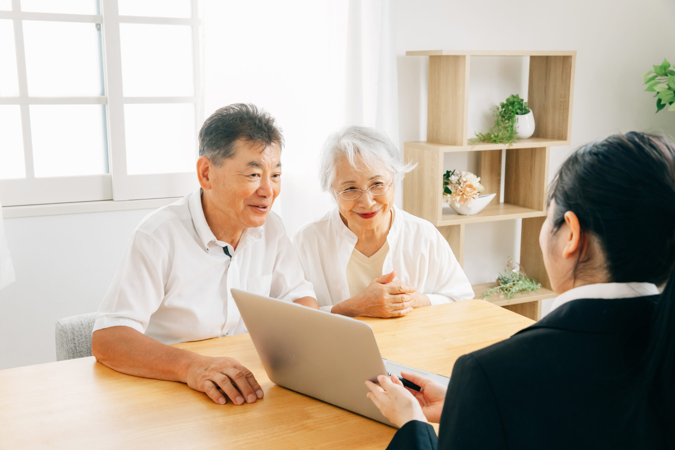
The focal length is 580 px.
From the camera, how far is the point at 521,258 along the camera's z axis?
3549mm

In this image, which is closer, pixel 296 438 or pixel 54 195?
pixel 296 438

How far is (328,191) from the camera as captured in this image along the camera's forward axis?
2.18 metres

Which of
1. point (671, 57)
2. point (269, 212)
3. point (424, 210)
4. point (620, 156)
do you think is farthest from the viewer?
point (671, 57)

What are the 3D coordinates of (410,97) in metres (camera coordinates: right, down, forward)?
(0.39, -0.68, 3.11)

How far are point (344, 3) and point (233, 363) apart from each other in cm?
199

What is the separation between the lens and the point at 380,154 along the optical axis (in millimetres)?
2057

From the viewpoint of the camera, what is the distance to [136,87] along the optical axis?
2734 millimetres

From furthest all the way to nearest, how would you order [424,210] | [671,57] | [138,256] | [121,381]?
[671,57] → [424,210] → [138,256] → [121,381]

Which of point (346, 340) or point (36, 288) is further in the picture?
point (36, 288)

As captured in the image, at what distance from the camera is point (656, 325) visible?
694mm

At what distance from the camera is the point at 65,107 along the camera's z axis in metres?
2.66

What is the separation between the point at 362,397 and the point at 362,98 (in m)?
1.92

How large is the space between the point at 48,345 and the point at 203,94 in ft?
4.36

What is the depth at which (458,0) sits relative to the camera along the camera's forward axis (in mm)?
3102

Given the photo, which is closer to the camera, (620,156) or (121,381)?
(620,156)

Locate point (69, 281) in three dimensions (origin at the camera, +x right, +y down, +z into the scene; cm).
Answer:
(-121, 26, 261)

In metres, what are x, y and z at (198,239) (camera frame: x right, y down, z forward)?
(-0.42, 0.04, 1.74)

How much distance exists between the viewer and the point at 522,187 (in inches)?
130

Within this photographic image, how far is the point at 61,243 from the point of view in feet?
8.48

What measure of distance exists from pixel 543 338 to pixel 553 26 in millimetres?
3028

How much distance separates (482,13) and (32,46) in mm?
2248

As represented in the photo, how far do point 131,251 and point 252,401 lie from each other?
0.60 meters
